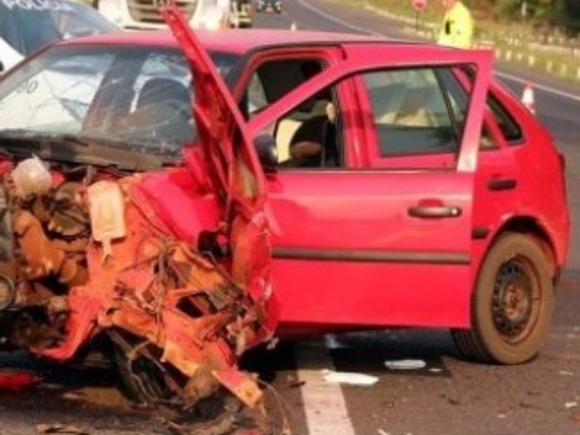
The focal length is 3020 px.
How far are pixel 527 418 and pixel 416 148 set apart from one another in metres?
1.77

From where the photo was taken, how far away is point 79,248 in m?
12.2

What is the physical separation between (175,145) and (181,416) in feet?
5.11

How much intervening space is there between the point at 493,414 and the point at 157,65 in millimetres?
2394

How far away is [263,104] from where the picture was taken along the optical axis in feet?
45.6

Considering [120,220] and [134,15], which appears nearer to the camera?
[120,220]

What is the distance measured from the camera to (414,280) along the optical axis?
43.2ft

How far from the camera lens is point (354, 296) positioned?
1297 centimetres

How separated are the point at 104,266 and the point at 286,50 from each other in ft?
7.06

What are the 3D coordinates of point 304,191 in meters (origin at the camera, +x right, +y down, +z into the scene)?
(0.06, -0.11, 13.01)

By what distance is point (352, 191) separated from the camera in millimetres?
13129

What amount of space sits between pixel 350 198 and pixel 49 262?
1614 millimetres

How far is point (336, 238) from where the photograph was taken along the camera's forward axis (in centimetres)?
1295

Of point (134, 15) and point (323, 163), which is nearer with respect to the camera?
point (323, 163)

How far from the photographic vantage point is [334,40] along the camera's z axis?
1401 cm

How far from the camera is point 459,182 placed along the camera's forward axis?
44.2ft

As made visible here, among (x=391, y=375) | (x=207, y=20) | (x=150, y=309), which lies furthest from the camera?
(x=207, y=20)

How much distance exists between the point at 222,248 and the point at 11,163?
120 cm

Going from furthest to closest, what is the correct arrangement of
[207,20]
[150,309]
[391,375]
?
1. [207,20]
2. [391,375]
3. [150,309]

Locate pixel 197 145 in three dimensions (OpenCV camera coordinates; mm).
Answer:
(-380, -296, 12345)

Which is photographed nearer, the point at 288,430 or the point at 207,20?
the point at 288,430

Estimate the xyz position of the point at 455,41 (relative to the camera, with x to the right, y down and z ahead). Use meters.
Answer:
(1.74, -1.85, 31.74)

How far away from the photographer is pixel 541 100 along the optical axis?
2498 inches
